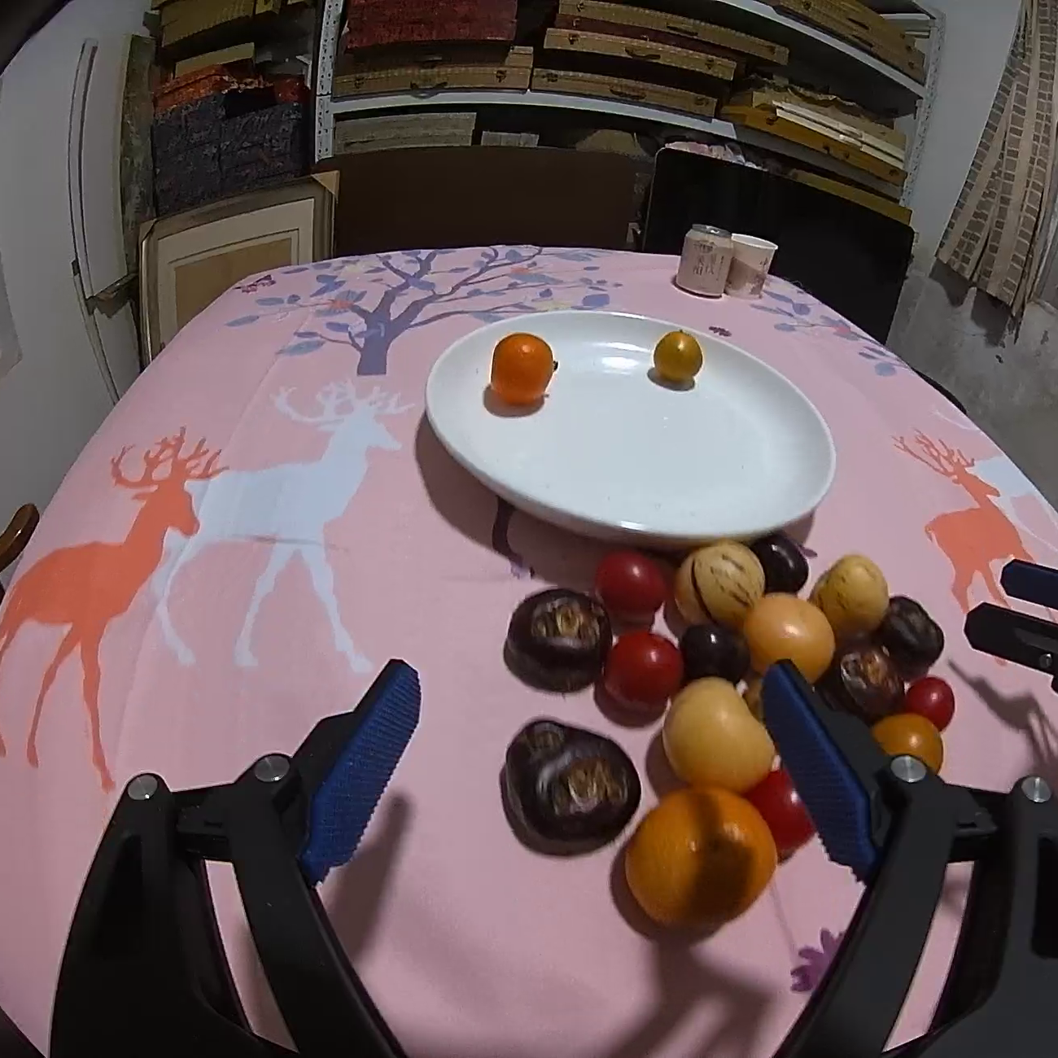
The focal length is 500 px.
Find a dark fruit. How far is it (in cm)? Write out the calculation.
Location: (557, 637)
Opposite edges: (542, 689), (574, 591)
Size in pixels = √((574 - 542)² + (689 - 591)²) = 103 px
Real size ≈ 4.1 cm
Distance from the camera = focal length × real size / size in pixels = 500 × 4.1 / 103 = 19.9 cm
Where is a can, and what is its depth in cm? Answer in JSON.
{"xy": [707, 247], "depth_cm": 54.3}
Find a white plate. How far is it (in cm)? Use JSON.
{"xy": [617, 456], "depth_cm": 29.6}
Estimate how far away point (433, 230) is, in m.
1.138
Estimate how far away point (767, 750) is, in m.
0.154
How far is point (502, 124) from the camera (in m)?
1.036
